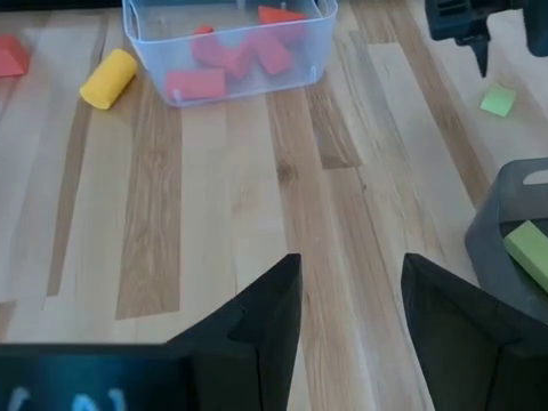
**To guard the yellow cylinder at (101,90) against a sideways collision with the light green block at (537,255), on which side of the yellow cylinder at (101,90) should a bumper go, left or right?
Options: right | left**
right

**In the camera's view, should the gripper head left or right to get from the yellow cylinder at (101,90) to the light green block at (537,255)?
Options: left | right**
right

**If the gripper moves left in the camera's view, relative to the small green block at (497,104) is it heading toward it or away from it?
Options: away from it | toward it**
away from it

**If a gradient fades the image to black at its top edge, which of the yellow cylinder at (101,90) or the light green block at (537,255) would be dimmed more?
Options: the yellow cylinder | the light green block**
the yellow cylinder

